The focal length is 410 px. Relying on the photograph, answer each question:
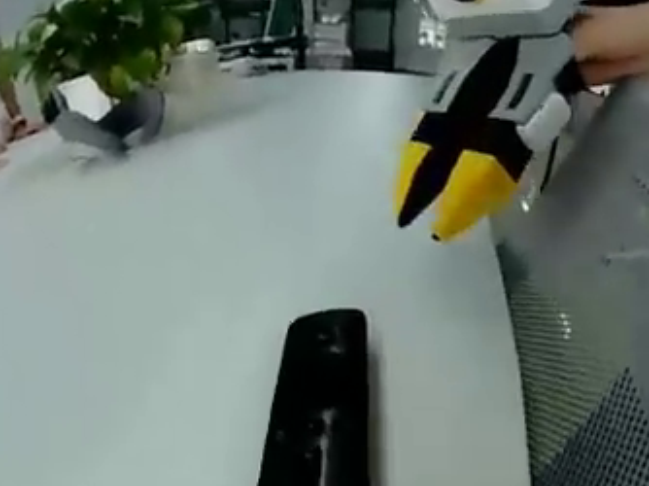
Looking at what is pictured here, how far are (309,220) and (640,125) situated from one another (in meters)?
0.237

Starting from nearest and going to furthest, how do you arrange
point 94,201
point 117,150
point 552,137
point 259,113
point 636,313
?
point 636,313 → point 552,137 → point 94,201 → point 117,150 → point 259,113

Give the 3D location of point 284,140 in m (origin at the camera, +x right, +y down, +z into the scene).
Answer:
(-0.049, -0.131, 0.512)

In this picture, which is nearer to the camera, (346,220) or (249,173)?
(346,220)

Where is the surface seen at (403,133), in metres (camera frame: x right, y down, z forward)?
(0.109, -0.157, 0.558)

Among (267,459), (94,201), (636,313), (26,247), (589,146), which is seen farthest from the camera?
(94,201)

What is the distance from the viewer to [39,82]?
1.699 feet

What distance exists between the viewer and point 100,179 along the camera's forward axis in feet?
1.424

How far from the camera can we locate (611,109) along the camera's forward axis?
0.665 feet

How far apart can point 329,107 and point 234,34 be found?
231.10 inches

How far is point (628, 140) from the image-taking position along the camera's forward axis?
0.595 ft

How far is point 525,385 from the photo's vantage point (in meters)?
0.184

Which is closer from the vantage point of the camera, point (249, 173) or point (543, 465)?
point (543, 465)

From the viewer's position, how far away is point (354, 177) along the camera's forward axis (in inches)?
15.34

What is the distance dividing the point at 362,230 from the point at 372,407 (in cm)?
15.8

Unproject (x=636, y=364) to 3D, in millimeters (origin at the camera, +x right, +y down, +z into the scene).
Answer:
(131, 42, 129)

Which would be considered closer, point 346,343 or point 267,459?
point 267,459

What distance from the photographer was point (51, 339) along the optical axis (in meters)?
0.195

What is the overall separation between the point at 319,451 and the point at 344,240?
0.182m

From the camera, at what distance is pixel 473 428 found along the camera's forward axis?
146 mm

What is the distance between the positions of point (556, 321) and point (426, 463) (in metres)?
0.110

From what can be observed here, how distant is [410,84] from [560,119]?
1.015 meters

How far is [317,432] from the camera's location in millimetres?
119
